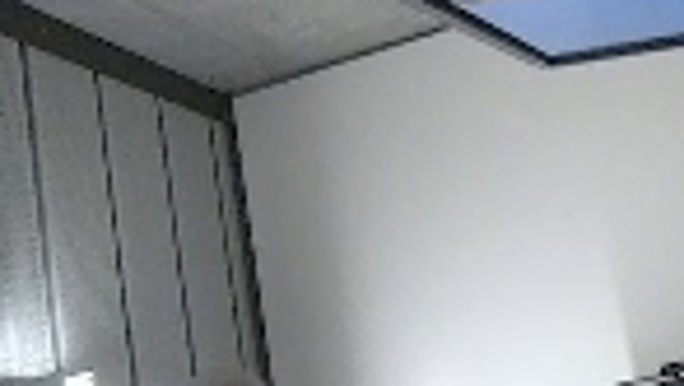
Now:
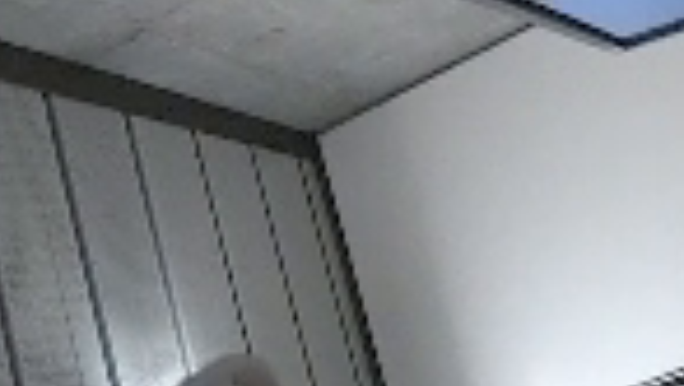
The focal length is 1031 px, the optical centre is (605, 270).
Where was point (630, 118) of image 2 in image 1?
[550, 137]
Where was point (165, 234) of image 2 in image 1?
[47, 179]
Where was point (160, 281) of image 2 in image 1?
[34, 227]
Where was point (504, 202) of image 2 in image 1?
[418, 197]
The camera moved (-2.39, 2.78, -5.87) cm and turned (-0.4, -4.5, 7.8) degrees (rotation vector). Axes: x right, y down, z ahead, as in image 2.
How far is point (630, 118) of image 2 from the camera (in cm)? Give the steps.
Same point in image 1: (550, 137)
Lens distortion: small, but non-square pixels can throw off triangulation
Estimated depth ≈ 245.9 cm
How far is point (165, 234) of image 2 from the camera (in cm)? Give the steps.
Same point in image 1: (47, 179)
Lens distortion: small, but non-square pixels can throw off triangulation
Estimated depth ≈ 209.1 cm
